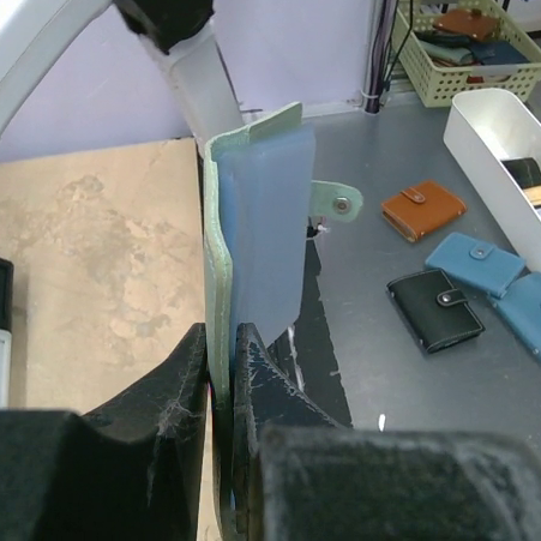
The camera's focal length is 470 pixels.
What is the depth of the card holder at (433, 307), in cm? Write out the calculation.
Physical size ≈ 10.5 cm
Edge pixels: (413, 273), (456, 343)
Size in pixels = √((456 − 413)² + (343 − 273)²) = 82 px
Distance = focal length × physical size ÷ size in pixels = 470 × 10.5 ÷ 82 = 60.2 cm
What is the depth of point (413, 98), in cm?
89.3
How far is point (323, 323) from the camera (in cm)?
60.0
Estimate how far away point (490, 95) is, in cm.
74.8
